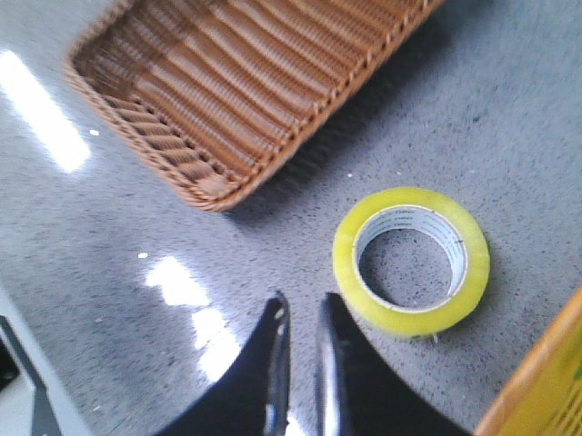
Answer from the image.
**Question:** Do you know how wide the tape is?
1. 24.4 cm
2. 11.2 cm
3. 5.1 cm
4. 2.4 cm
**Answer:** 2

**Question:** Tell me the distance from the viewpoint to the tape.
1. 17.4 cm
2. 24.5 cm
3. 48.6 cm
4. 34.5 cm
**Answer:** 4

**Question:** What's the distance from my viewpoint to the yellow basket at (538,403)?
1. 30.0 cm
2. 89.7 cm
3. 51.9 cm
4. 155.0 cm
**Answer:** 1

